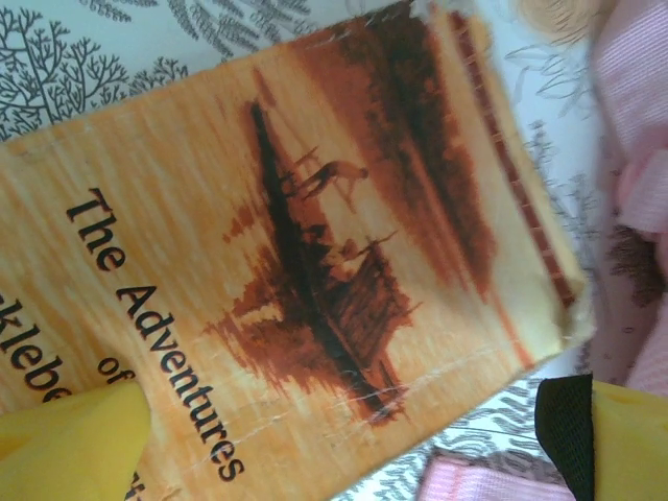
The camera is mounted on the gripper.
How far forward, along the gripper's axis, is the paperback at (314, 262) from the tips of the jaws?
Estimated 17 mm.
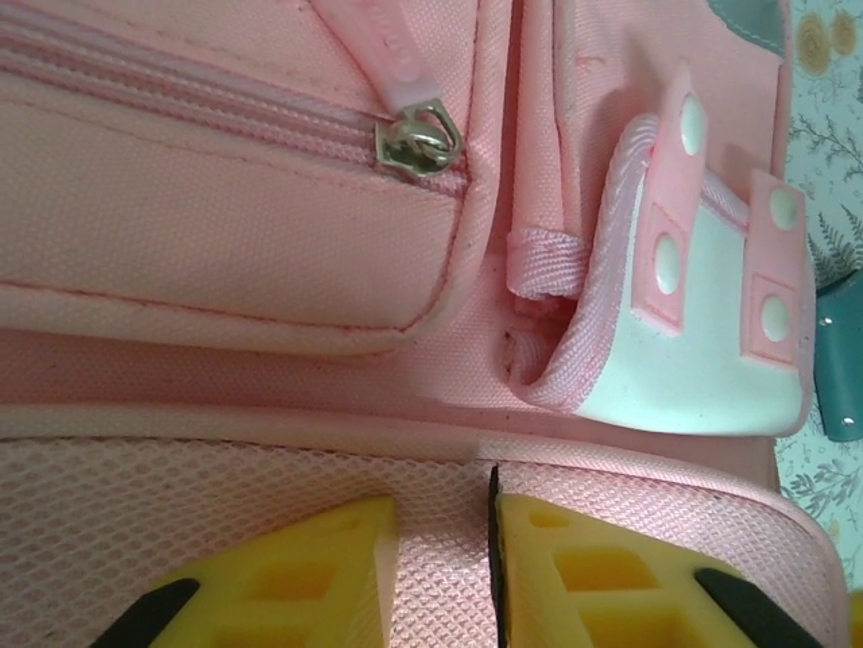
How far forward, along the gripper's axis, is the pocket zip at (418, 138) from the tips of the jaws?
Estimated 30 mm.
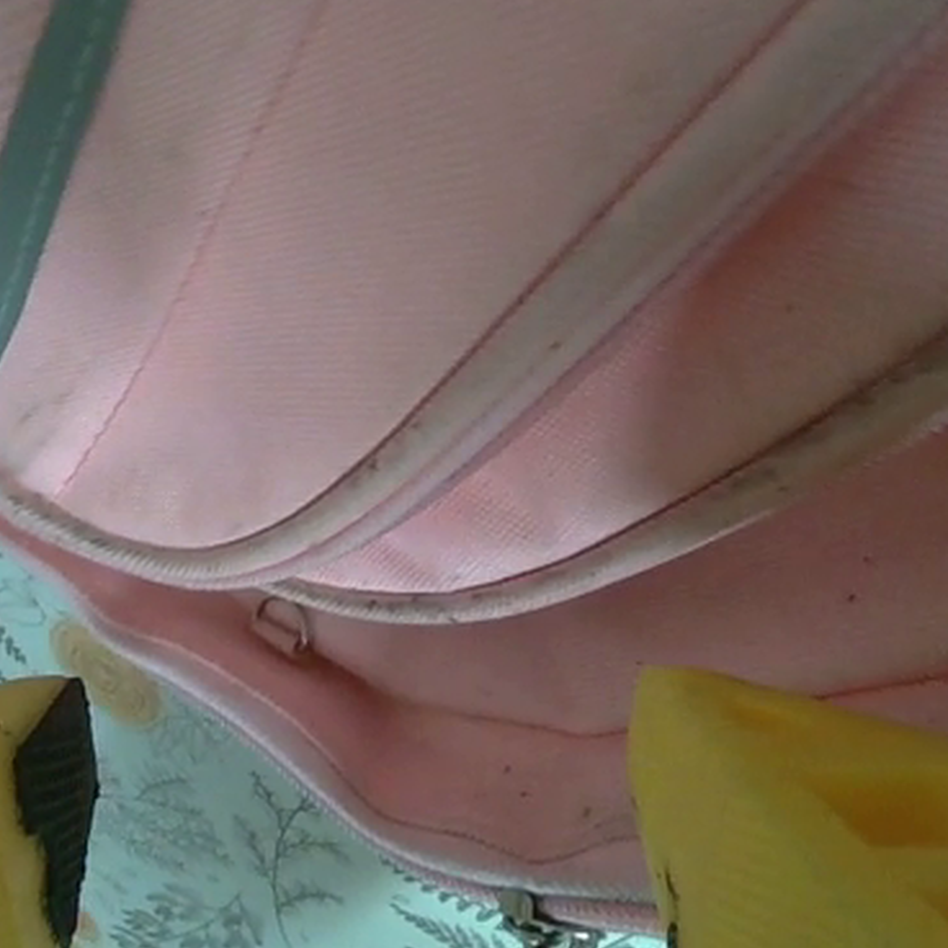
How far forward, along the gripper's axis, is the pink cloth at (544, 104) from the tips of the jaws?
Estimated 17 mm.
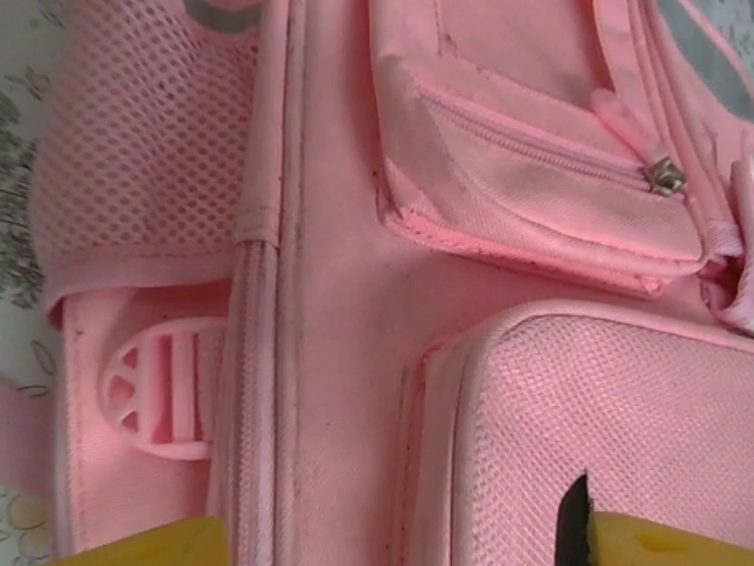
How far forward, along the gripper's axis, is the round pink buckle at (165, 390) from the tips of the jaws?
Estimated 58 mm.
